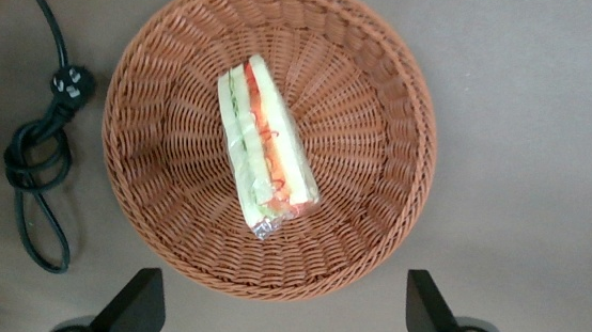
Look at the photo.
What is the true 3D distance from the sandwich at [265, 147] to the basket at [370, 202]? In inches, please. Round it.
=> approx 6 in
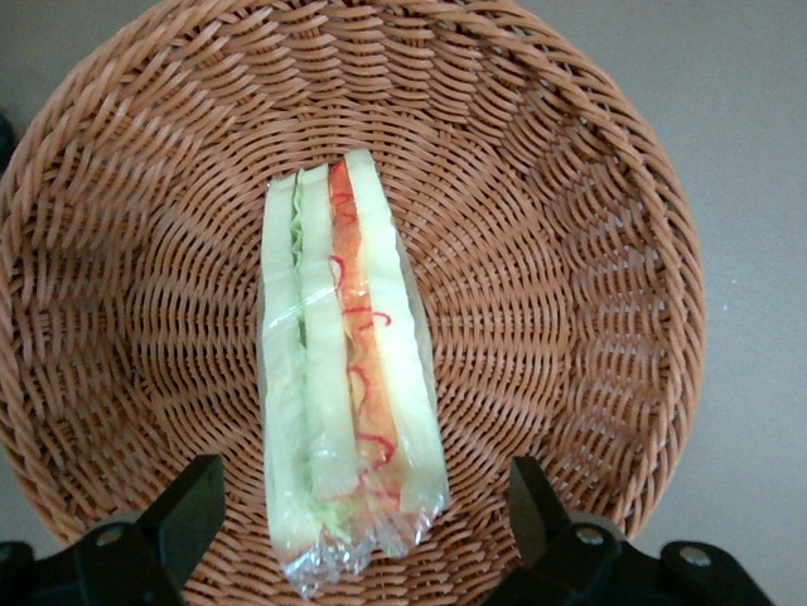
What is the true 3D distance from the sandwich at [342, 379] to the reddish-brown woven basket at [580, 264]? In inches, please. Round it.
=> approx 5 in
